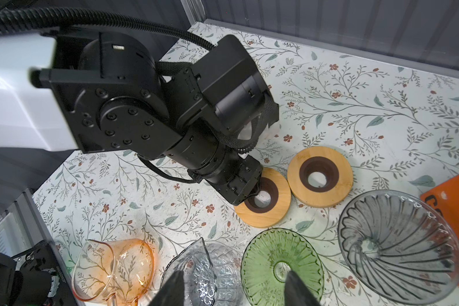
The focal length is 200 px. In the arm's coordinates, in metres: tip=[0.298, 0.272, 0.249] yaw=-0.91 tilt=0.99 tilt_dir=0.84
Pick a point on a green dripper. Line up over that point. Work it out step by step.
Green dripper: at (264, 259)
Where the gripper would land: (271, 283)
Offset right in the picture ≈ -0.006 m
Offset up in the picture ≈ 0.026 m
Picture right, in the arm's axes = (cos(yaw), sin(yaw)) = (cos(-0.91), sin(-0.91)) = (0.614, -0.790)
Picture up, in the arm's axes = (-sin(yaw), cos(yaw)) = (0.790, 0.614)
Move = offset right × picture right + offset up × picture up = -0.006 × (0.614, -0.790) + 0.026 × (0.790, 0.614) = (0.017, 0.021) m
New position = tip + move = (0.298, 0.272) + (0.017, 0.021) = (0.315, 0.293) m
Length of the move = √(0.017² + 0.021²) = 0.027 m
Already lined up (within 0.02 m)? 0.027 ≥ 0.02, so no
